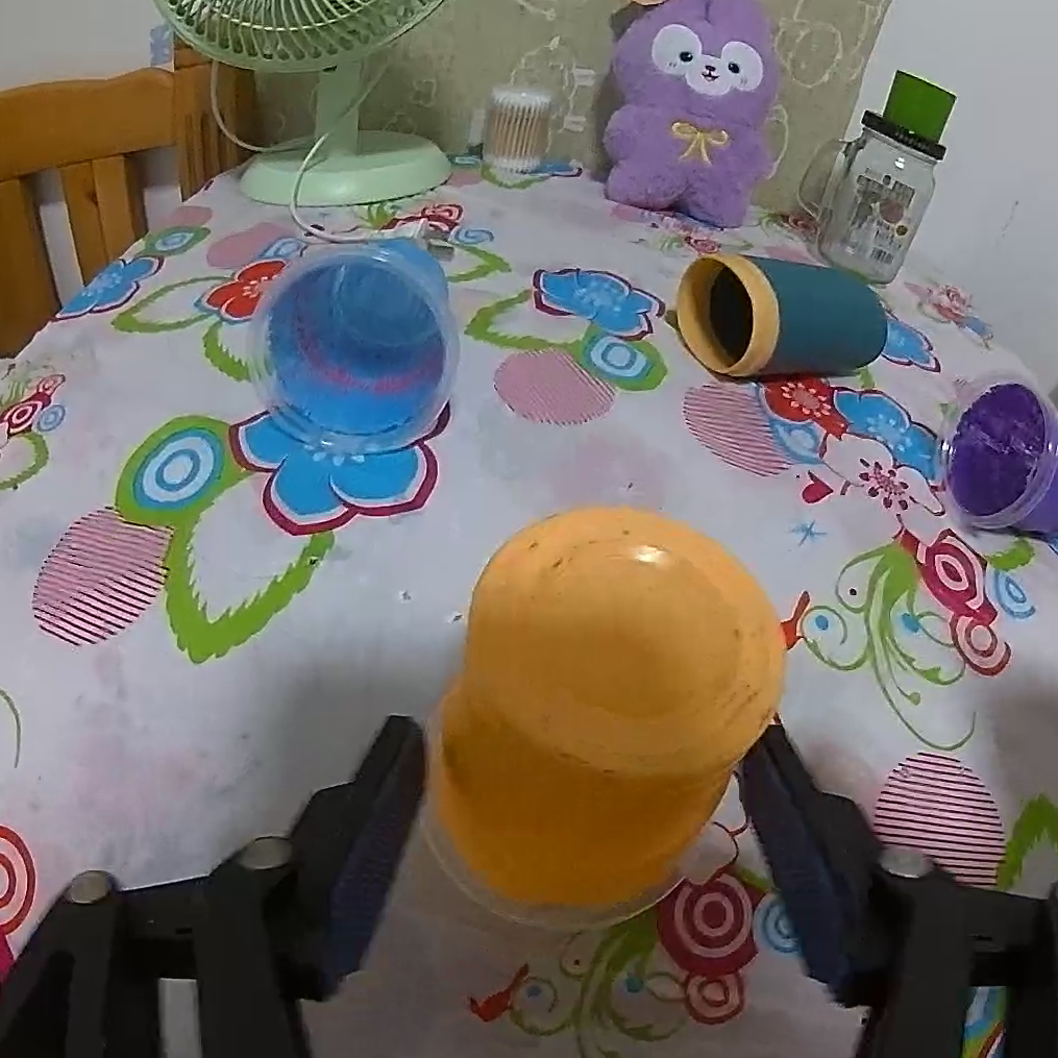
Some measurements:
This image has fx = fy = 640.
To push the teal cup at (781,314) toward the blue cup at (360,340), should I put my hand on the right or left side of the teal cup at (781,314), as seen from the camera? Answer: right
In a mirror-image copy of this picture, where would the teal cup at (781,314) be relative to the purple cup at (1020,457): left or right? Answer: right
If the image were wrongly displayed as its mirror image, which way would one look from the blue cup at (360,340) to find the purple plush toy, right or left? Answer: left
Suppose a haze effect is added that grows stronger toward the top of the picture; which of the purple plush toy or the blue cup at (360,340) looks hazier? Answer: the purple plush toy
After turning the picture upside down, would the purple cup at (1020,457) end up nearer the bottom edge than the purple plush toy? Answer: no
